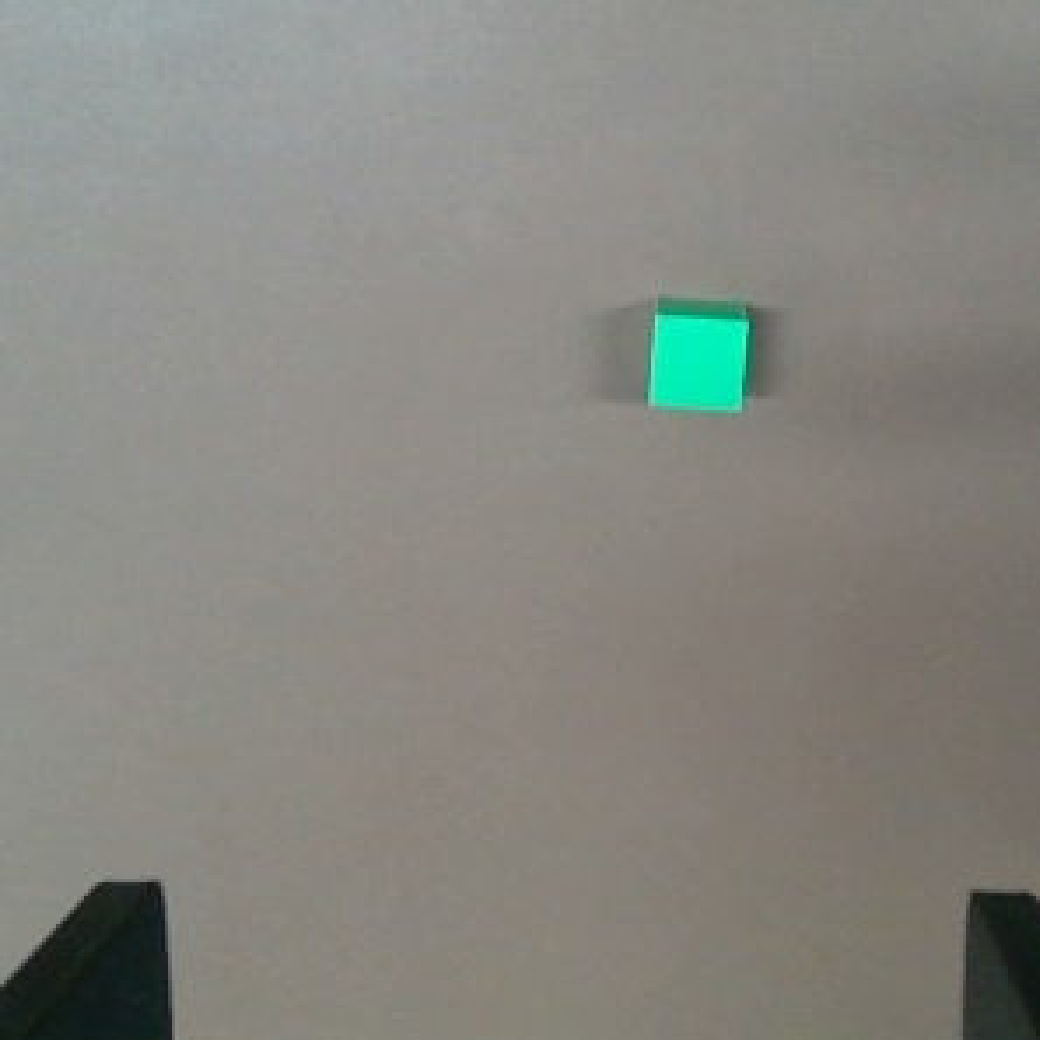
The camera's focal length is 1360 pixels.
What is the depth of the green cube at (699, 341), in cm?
50.5
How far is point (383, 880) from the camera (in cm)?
61.2
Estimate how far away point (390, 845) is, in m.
0.607
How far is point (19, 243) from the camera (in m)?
0.531
